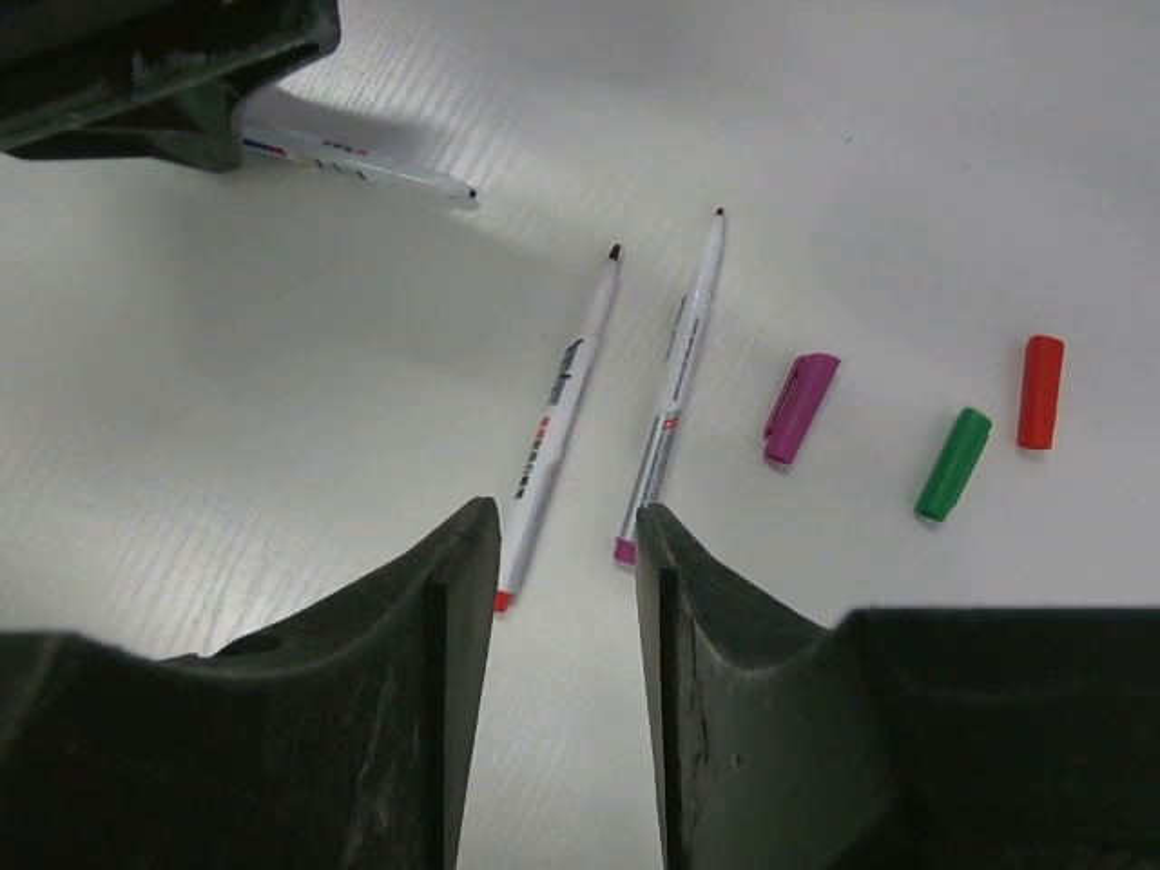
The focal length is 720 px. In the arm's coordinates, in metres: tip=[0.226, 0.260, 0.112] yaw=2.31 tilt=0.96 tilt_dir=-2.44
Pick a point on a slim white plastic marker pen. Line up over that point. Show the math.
Slim white plastic marker pen: at (686, 339)
Going straight down, the gripper lands at: (568, 501)
Offset right in the picture: about 0.041 m
Offset up in the picture: about 0.056 m
Picture right, in the arm's axes = (cos(yaw), sin(yaw)) = (cos(2.31), sin(2.31)) = (-0.674, 0.739)
Picture up, in the arm's axes = (-sin(yaw), cos(yaw)) = (-0.739, -0.674)
Move = offset right * picture right + offset up * picture up = 0.041 * (-0.674, 0.739) + 0.056 * (-0.739, -0.674) = (-0.069, -0.007) m
New position = tip + move = (0.226, 0.260) + (-0.069, -0.007) = (0.157, 0.253) m
Distance to move = sqrt((-0.069)^2 + (-0.007)^2) = 0.069 m
Lined up to begin with (within 0.02 m)? 0.069 >= 0.02, so no
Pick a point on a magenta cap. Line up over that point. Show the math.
Magenta cap: at (803, 390)
Going straight down, the gripper lands at: (568, 501)
Offset right in the picture: about 0.083 m
Offset up in the picture: about 0.039 m
Picture right, in the arm's axes = (cos(yaw), sin(yaw)) = (cos(2.31), sin(2.31)) = (-0.674, 0.739)
Picture up, in the arm's axes = (-sin(yaw), cos(yaw)) = (-0.739, -0.674)
Move = offset right * picture right + offset up * picture up = 0.083 * (-0.674, 0.739) + 0.039 * (-0.739, -0.674) = (-0.085, 0.035) m
New position = tip + move = (0.226, 0.260) + (-0.085, 0.035) = (0.141, 0.295) m
Distance to move = sqrt((-0.085)^2 + 0.035^2) = 0.092 m
Lined up to begin with (within 0.02 m)? 0.092 >= 0.02, so no
